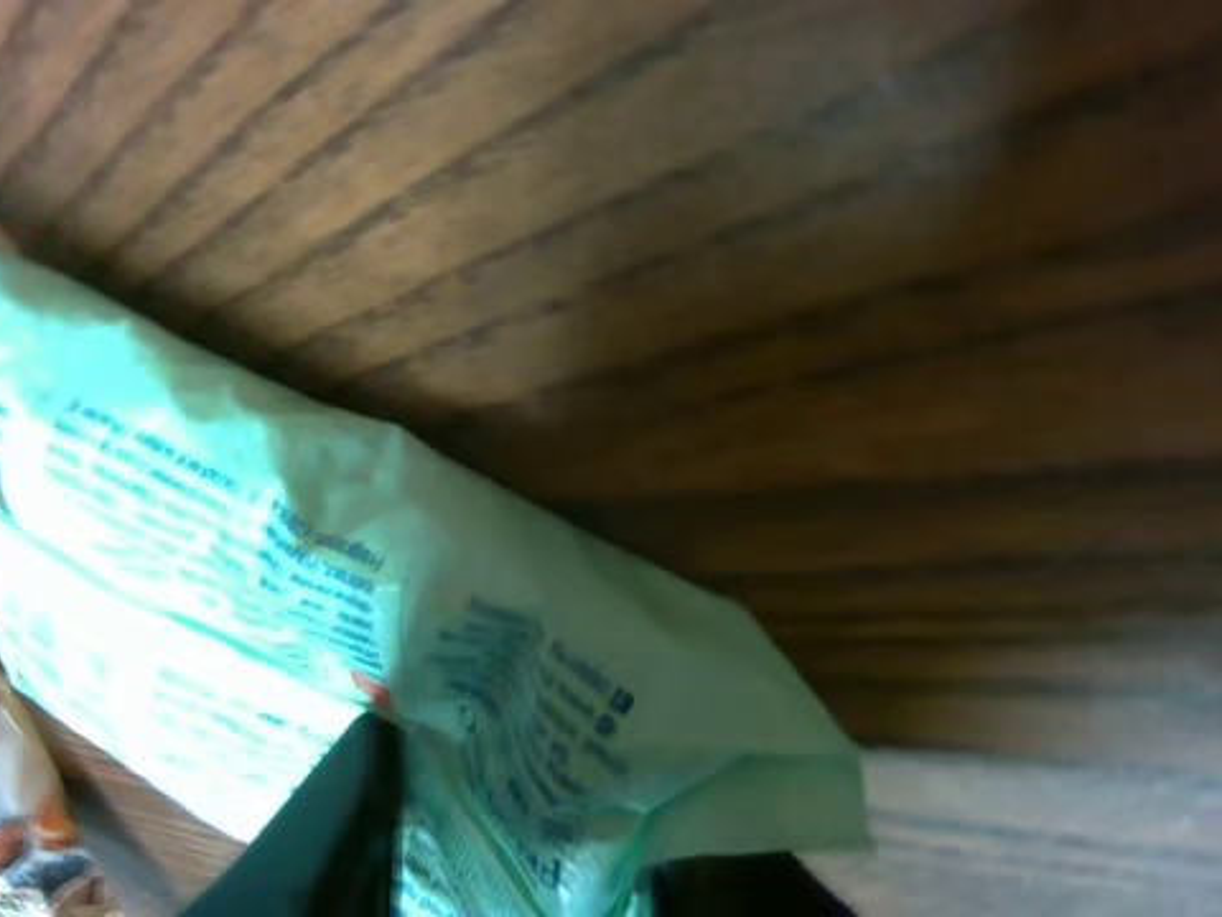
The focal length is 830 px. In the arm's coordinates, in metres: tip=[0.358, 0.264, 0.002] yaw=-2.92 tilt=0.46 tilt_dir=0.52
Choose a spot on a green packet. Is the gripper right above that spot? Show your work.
Green packet: at (250, 574)
Going straight down, the gripper lands at: (578, 697)
Error right in the picture ≈ -0.030 m
Error up in the picture ≈ 0.023 m
Picture right, in the arm's axes = (cos(yaw), sin(yaw)) = (cos(-2.92), sin(-2.92)) = (-0.976, -0.220)
Picture up, in the arm's axes = (-sin(yaw), cos(yaw)) = (0.220, -0.976)
Move = error right × picture right + error up × picture up = -0.030 × (-0.976, -0.220) + 0.023 × (0.220, -0.976) = (0.034, -0.016) m
New position = tip + move = (0.358, 0.264) + (0.034, -0.016) = (0.392, 0.248) m
Distance to move = √(0.034² + (-0.016)²) = 0.038 m
Lined up (within 0.02 m)? 0.038 ≥ 0.02, so no
